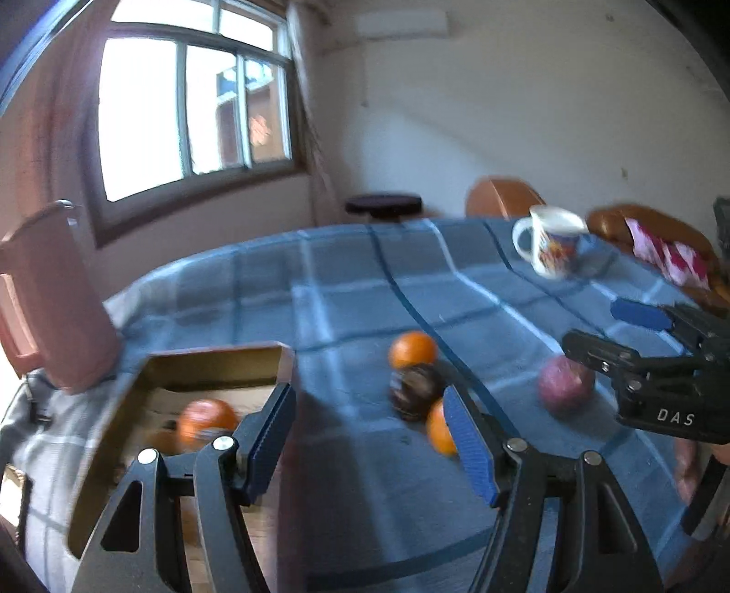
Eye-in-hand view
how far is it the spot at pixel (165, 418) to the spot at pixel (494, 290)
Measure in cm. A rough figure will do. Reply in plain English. Straight-line distance, the spot at pixel (165, 418) to the spot at pixel (494, 290): 40 centimetres.
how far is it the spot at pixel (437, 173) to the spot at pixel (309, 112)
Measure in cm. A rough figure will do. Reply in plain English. Straight-line distance, the spot at pixel (437, 173) to the spot at pixel (309, 112): 123 centimetres.
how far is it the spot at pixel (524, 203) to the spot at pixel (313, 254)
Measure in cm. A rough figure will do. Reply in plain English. Straight-line distance, the spot at pixel (524, 203) to the spot at pixel (313, 254): 121 centimetres.
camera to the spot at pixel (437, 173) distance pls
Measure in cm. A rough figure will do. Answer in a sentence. From the lens, the spot at pixel (437, 173) is about 220 centimetres away.
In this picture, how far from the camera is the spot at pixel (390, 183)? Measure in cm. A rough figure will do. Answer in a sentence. The spot at pixel (390, 183) appears at a camera distance of 236 centimetres.
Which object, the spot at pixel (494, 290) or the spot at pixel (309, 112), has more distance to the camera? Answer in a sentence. Comparing how far the spot at pixel (494, 290) and the spot at pixel (309, 112) are from the camera, the farther is the spot at pixel (309, 112).
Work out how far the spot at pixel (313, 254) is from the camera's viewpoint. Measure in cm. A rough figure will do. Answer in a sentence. Relative to the camera, the spot at pixel (313, 254) sits at a depth of 39 centimetres.
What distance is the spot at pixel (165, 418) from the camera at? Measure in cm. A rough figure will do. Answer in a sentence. The estimated depth of the spot at pixel (165, 418) from the camera is 19 centimetres.
